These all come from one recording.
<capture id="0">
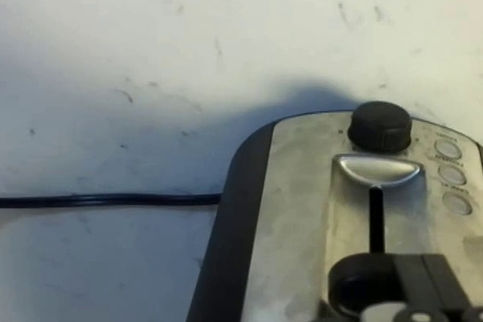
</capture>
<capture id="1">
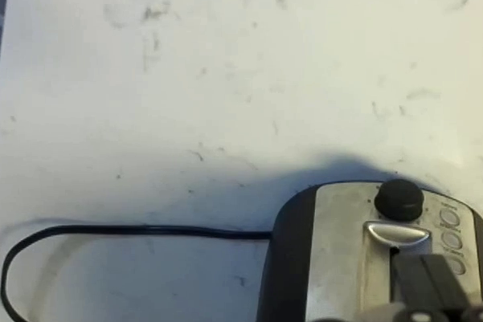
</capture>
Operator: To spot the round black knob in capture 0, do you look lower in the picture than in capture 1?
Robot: no
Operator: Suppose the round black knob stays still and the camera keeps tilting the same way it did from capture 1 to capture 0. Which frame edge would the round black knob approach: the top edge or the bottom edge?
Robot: the top edge
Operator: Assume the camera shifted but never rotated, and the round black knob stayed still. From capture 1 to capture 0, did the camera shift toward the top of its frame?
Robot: no
